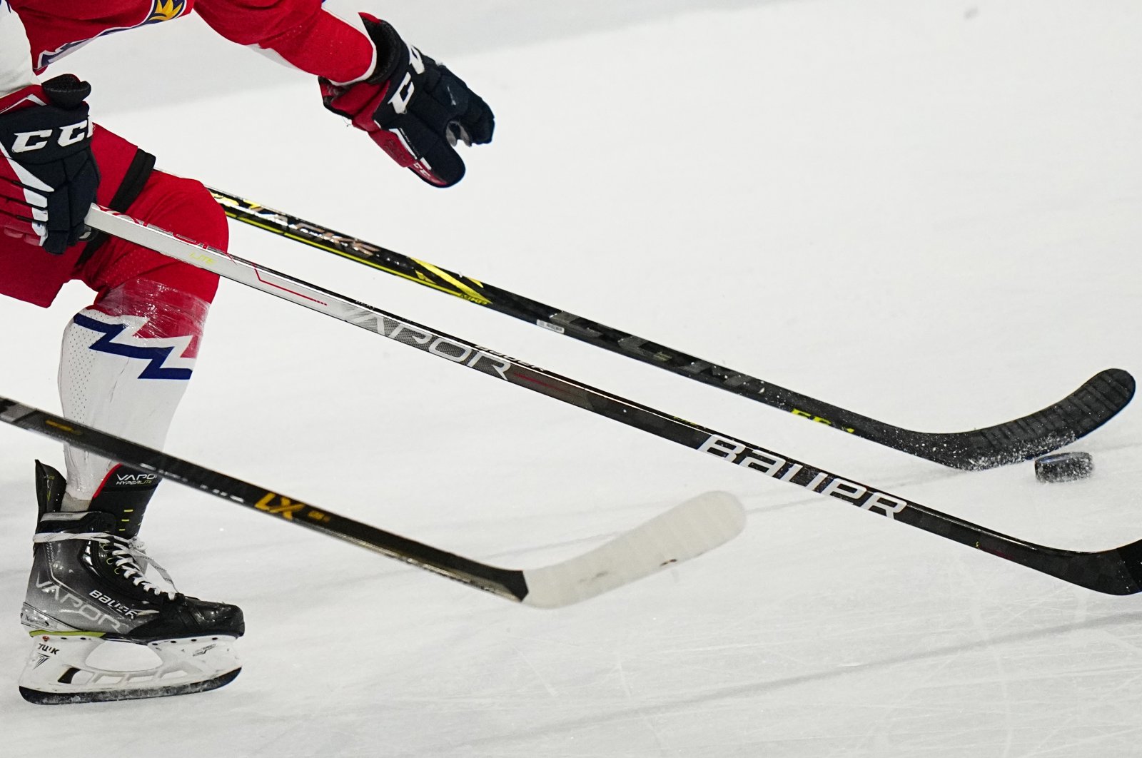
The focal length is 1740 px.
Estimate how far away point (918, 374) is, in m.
2.948
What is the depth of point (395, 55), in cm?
269.7
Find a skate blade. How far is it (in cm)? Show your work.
Position in the image: (125, 693)
Edge pixels: (26, 700), (241, 670)
Size in the image = √((241 - 26)² + (700 - 670)²) = 217 px
True size ≈ 27.2 cm
Depth = focal length · true size / size in the image = 1740 · 27.2 / 217 = 218.1 cm
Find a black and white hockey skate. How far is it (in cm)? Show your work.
Position in the image: (113, 605)
Edge pixels: (36, 468), (170, 694)
Size in the image = √((170 - 36)² + (694 - 468)²) = 263 px
True size ≈ 33.0 cm
Depth = focal length · true size / size in the image = 1740 · 33.0 / 263 = 218.3 cm
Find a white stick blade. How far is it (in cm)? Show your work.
Position in the image: (639, 552)
Edge pixels: (523, 599), (742, 508)
Size in the image = √((742 - 523)² + (599 - 508)²) = 237 px
True size ≈ 26.5 cm
Depth = focal length · true size / size in the image = 1740 · 26.5 / 237 = 194.6 cm
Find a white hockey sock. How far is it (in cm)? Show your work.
Position in the image: (125, 372)
Edge pixels: (64, 509), (165, 285)
Size in the image = √((165 - 64)² + (509 - 285)²) = 246 px
True size ≈ 30.5 cm
Depth = focal length · true size / size in the image = 1740 · 30.5 / 246 = 215.7 cm
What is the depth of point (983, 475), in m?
2.576
